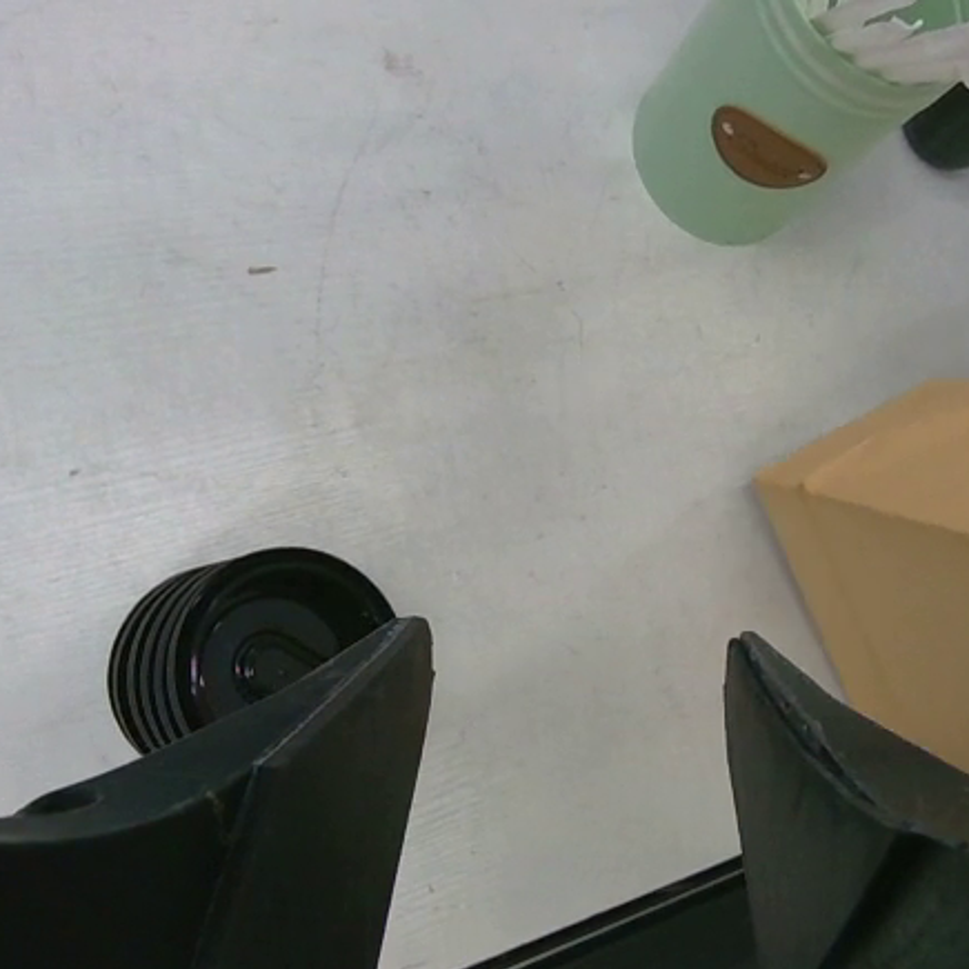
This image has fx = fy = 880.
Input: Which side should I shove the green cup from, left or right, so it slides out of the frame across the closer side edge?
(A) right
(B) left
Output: (B) left
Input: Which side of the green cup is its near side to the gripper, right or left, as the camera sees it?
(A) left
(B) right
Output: (A) left
